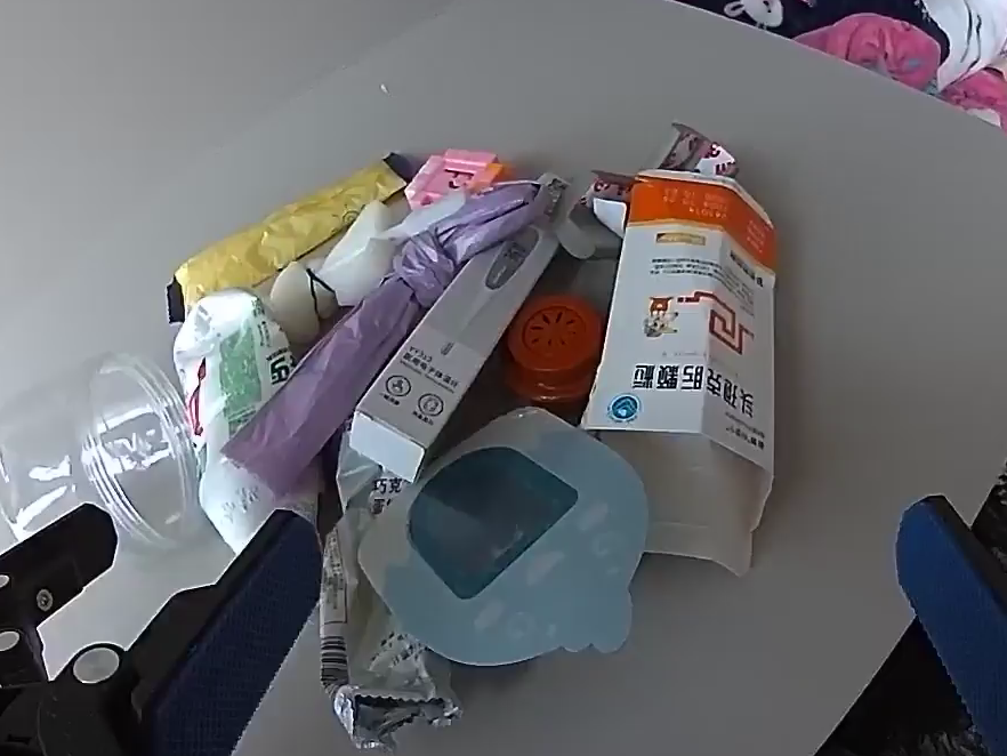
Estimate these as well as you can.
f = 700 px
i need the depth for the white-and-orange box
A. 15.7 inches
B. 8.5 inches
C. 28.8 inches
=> B
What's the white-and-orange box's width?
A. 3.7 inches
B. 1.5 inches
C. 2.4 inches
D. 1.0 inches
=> C
